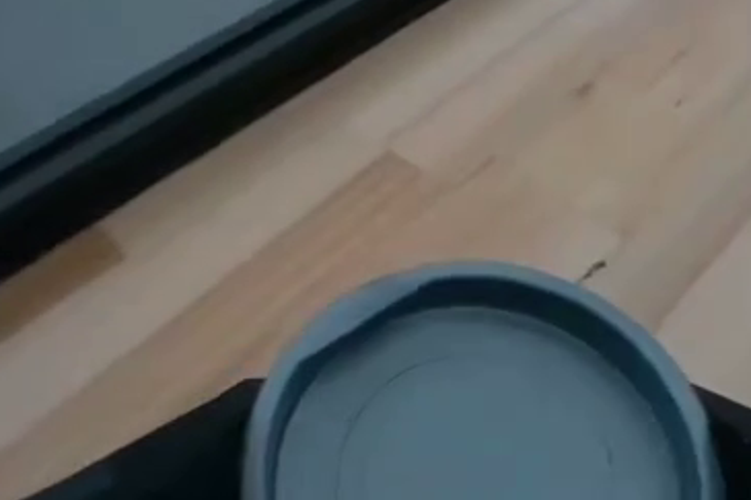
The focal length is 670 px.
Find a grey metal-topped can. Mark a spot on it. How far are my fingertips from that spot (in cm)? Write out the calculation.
Where the fingertips would meet: pixel (484, 420), depth: about 11.0 cm
Grey metal-topped can: pixel (484, 496), depth: about 9.1 cm
Forward = object depth - fingertip depth = 9.1 - 11.0 = -1.9 cm
Right of the fingertips: about -0.2 cm
Down from the fingertips: about 0.7 cm
Total distance = sqrt(forward^2 + right^2 + down^2) = sqrt((-1.9)^2 + (-0.2)^2 + 0.7^2) = 2.0 cm
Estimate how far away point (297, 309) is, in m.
0.171
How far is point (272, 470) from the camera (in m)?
0.091
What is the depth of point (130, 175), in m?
0.189
